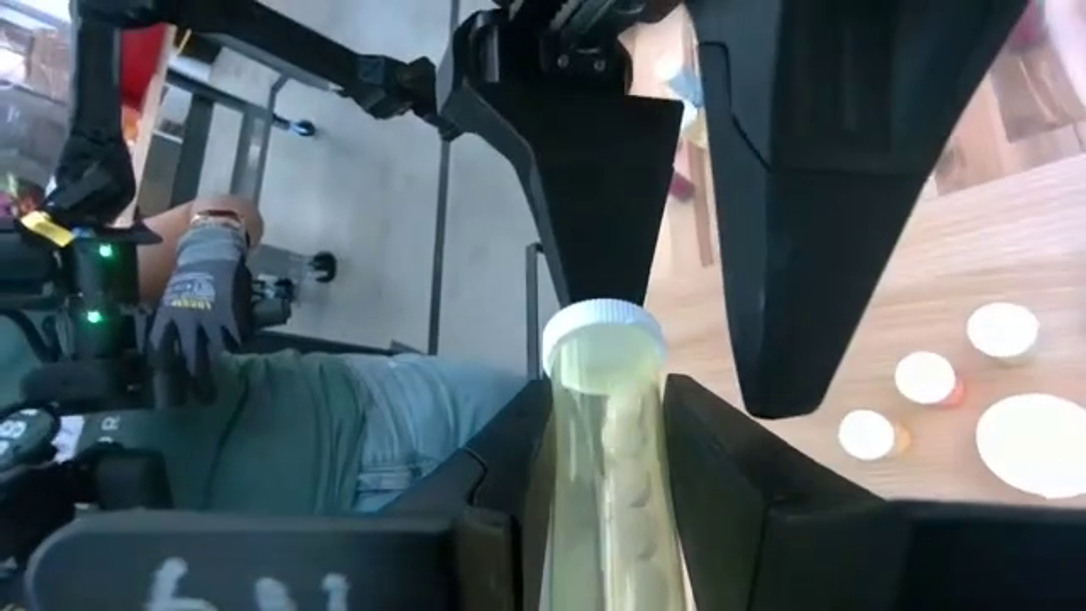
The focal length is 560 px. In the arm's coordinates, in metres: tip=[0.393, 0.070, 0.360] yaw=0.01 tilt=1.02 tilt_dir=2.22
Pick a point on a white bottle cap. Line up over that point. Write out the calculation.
White bottle cap: pixel (598, 313)
Going straight down, the gripper lands at: (598, 401)
Offset right in the image ≈ 0.005 m
Offset up in the image ≈ 0.016 m
Image right, in the arm's axes = (cos(yaw), sin(yaw)) = (cos(0.01), sin(0.01)) = (1.000, 0.010)
Image up, in the arm's axes = (-sin(yaw), cos(yaw)) = (-0.010, 1.000)
Move = offset right × image right + offset up × image up = 0.005 × (1.000, 0.010) + 0.016 × (-0.010, 1.000) = (0.005, 0.016) m
Target = tip + move = (0.393, 0.070) + (0.005, 0.016) = (0.398, 0.086) m
Distance to move = √(0.005² + 0.016²) = 0.017 m
Lined up before moving (within 0.02 m)? 0.017 < 0.02, so yes
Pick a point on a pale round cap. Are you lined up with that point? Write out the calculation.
Pale round cap: pixel (1005, 325)
Going straight down, the gripper lands at: (598, 401)
Offset right in the image ≈ 0.054 m
Offset up in the image ≈ 0.072 m
Image right, in the arm's axes = (cos(yaw), sin(yaw)) = (cos(0.01), sin(0.01)) = (1.000, 0.010)
Image up, in the arm's axes = (-sin(yaw), cos(yaw)) = (-0.010, 1.000)
Move = offset right × image right + offset up × image up = 0.054 × (1.000, 0.010) + 0.072 × (-0.010, 1.000) = (0.053, 0.073) m
Target = tip + move = (0.393, 0.070) + (0.053, 0.073) = (0.446, 0.143) m
Distance to move = √(0.053² + 0.073²) = 0.090 m
Lined up (within 0.02 m)? 0.090 ≥ 0.02, so no
